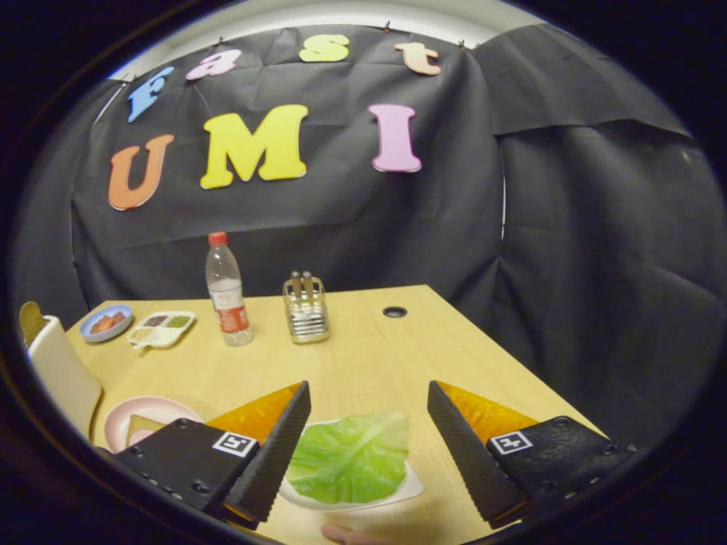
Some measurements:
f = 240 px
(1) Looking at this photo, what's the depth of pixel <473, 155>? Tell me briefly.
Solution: Looks like 70.1 centimeters.
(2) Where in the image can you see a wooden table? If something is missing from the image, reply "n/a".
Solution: <369, 356>
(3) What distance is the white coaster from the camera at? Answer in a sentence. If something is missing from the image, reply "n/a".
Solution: n/a
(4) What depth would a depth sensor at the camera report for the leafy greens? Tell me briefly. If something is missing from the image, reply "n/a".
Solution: Roughly 17.6 centimeters from the viewpoint.
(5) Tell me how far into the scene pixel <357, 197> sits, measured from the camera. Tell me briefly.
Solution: Depth: 73.2 centimeters.
